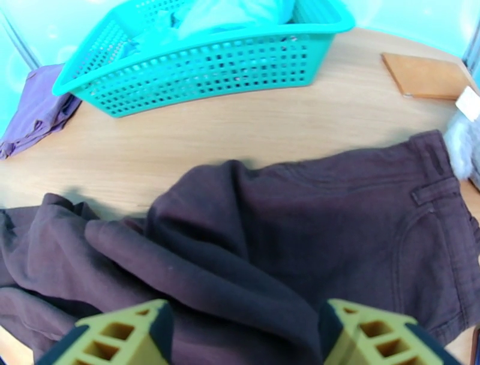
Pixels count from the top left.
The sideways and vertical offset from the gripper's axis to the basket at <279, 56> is 3.1 cm right and 9.9 cm up.
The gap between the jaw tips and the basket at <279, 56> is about 22.5 cm.
